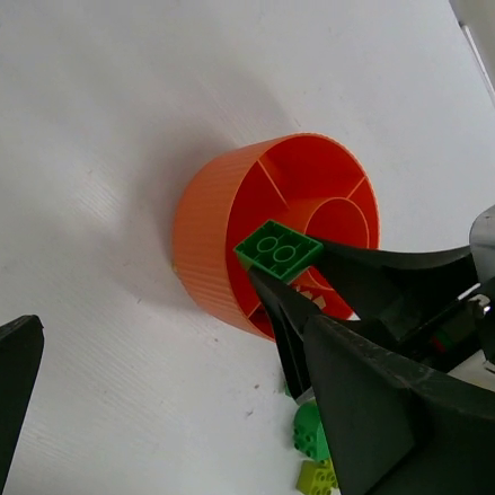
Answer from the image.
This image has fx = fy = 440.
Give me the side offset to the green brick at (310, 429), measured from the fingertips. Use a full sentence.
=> Relative to the jaws, the side-to-side position of the green brick at (310, 429) is 0.130 m right.
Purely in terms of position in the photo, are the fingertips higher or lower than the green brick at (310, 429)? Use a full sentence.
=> In the photo, the fingertips appear higher than the green brick at (310, 429).
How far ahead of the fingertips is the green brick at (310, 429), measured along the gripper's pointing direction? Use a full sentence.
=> The green brick at (310, 429) lies ahead of the gripper tips, along the gripper axis, by 0.076 m.
